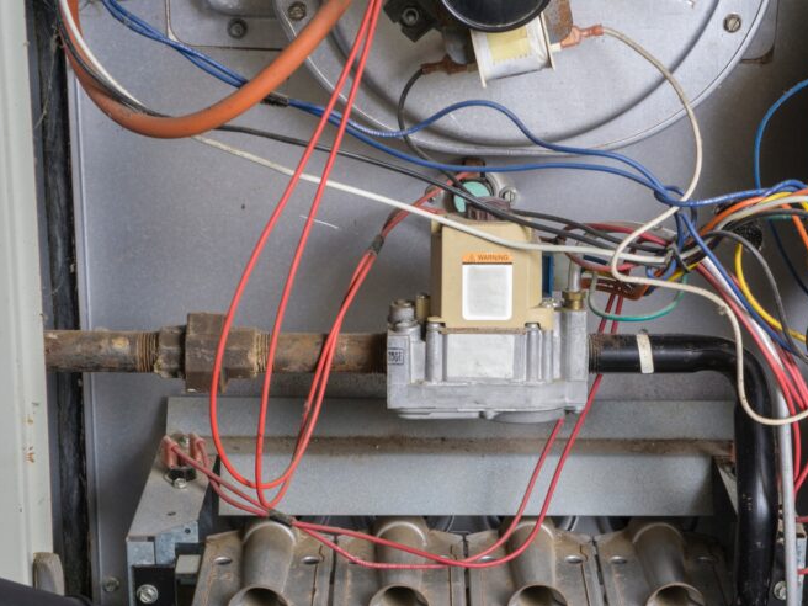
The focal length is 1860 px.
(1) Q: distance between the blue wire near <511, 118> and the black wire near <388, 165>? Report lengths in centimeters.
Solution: 7.5 cm.
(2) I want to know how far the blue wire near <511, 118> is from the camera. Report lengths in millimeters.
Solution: 1060 mm.
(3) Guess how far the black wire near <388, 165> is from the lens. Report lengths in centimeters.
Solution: 105.3 cm.
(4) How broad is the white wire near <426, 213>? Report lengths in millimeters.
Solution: 3 mm.
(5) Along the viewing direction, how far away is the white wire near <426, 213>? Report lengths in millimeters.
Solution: 990 mm.
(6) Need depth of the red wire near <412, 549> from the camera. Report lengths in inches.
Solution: 42.3 in.
